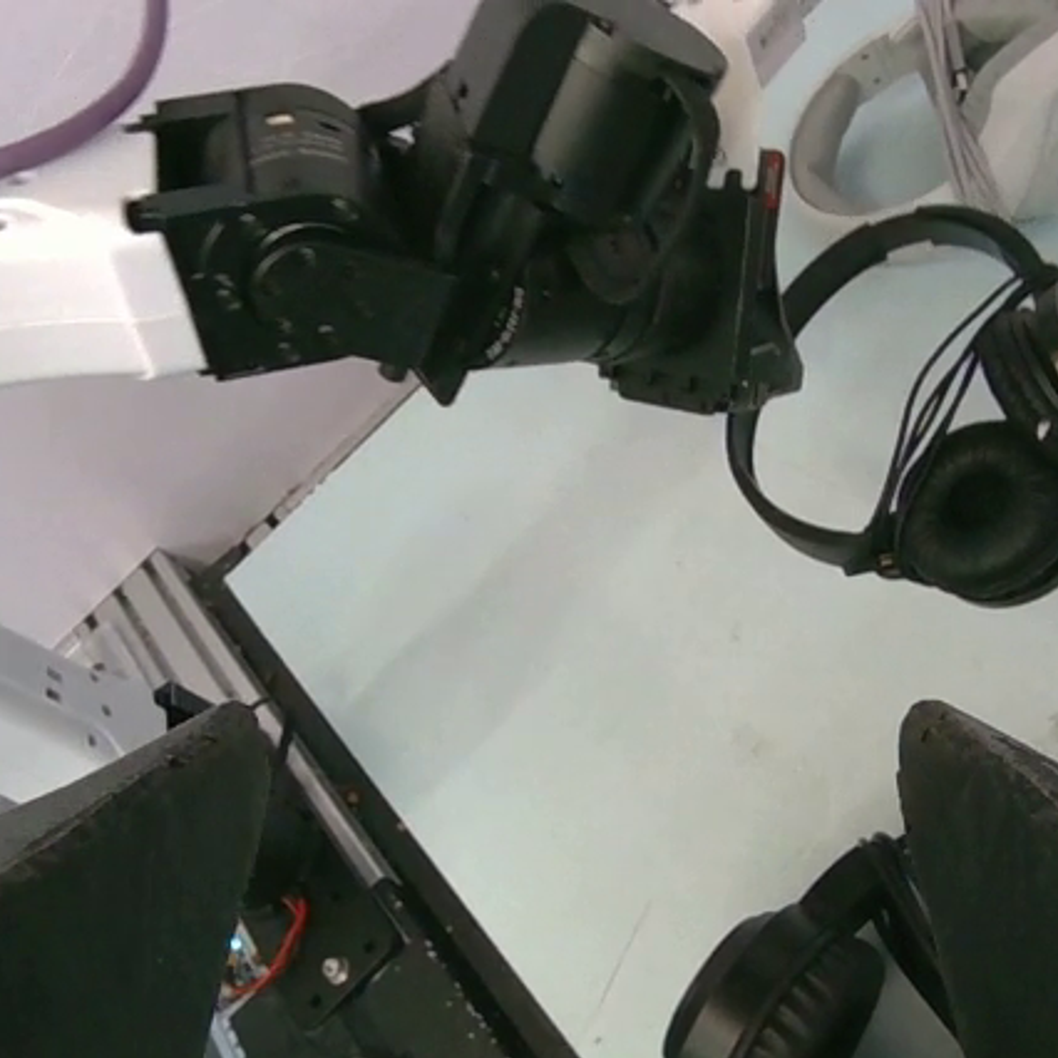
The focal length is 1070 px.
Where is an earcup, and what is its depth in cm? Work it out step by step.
Pixel: (994, 520)
Opposite edges: (941, 588), (1041, 455)
Size in the image = √((1041 − 941)² + (588 − 455)²) = 166 px
Real size ≈ 5.8 cm
Distance = focal length × real size / size in the image = 1070 × 5.8 / 166 = 37.4 cm
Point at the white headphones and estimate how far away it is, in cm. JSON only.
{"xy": [1036, 113], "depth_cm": 56.6}
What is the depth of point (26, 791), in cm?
46.8
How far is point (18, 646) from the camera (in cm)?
45.6
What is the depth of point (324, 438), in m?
0.85
